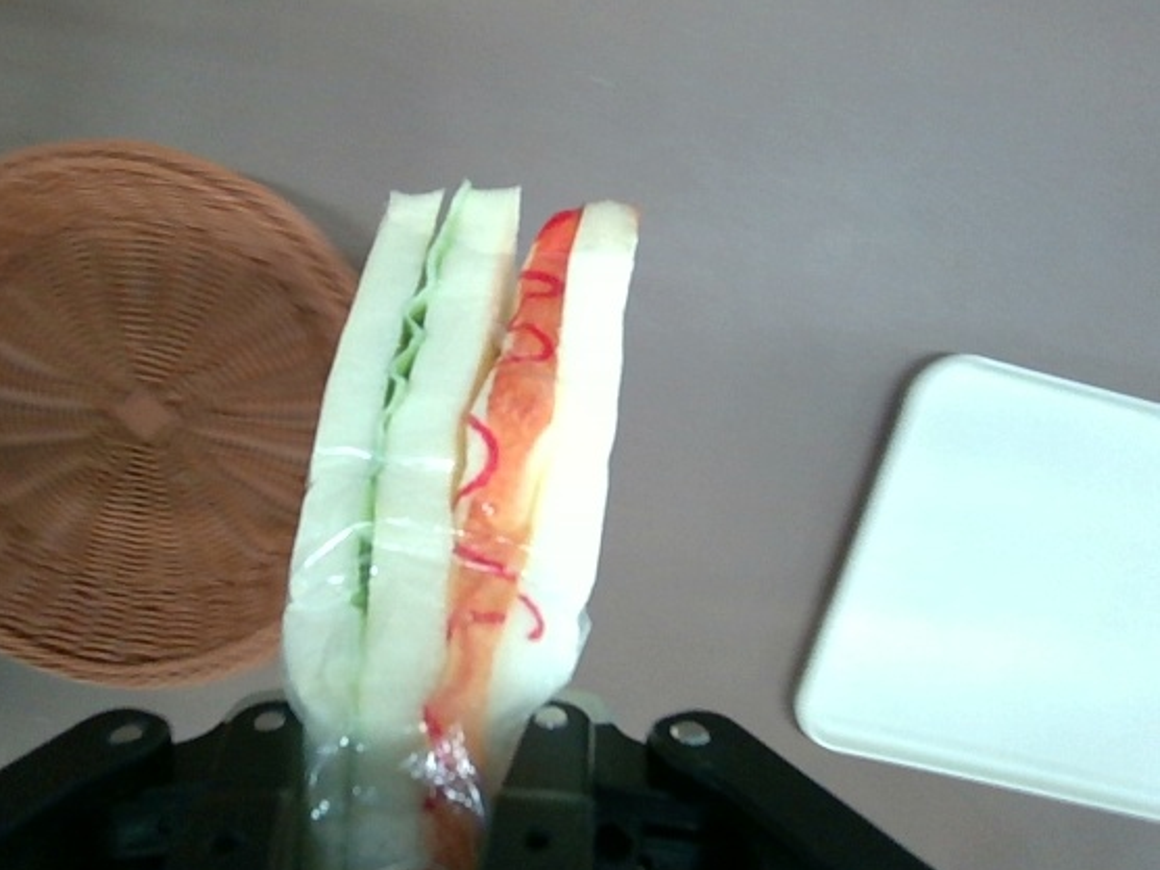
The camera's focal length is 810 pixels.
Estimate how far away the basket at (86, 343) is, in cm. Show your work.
Real size ≈ 28.6 cm
Edges: (22, 660), (133, 144)
Size in pixels = sqrt((133 - 22)^2 + (660 - 144)^2) = 528 px
Depth = focal length * real size / size in pixels = 810 * 28.6 / 528 = 43.9 cm
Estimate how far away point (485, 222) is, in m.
0.155
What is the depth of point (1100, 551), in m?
0.507
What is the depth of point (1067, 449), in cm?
49.2
